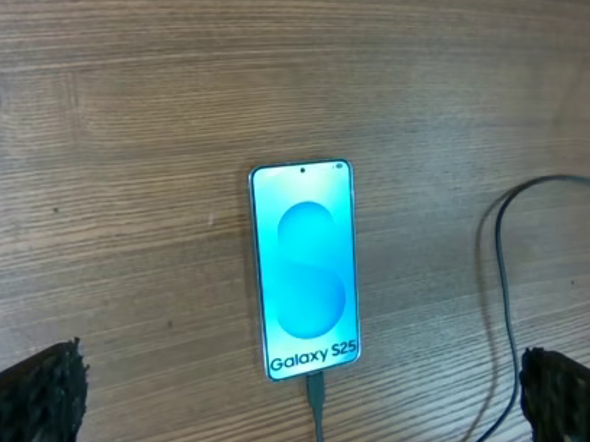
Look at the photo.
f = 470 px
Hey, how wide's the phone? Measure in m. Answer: Just about 0.068 m.
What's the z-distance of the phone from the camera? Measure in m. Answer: Roughly 0.305 m.
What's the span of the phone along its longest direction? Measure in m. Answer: About 0.143 m, I think.
